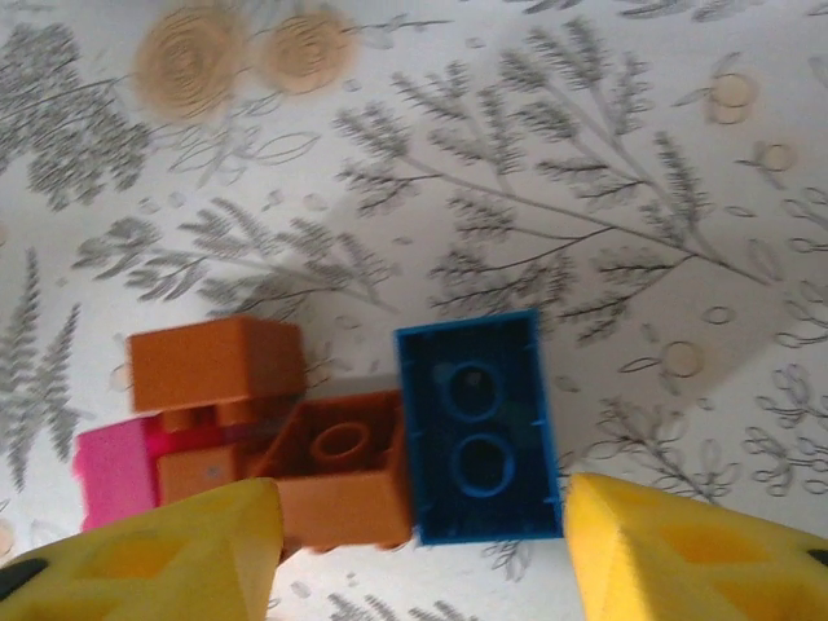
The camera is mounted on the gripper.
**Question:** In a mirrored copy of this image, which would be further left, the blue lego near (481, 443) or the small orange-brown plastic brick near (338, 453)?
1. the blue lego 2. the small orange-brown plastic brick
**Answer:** 1. the blue lego

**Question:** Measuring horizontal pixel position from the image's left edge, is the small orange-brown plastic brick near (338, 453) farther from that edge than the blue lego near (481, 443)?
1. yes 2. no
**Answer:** 2. no

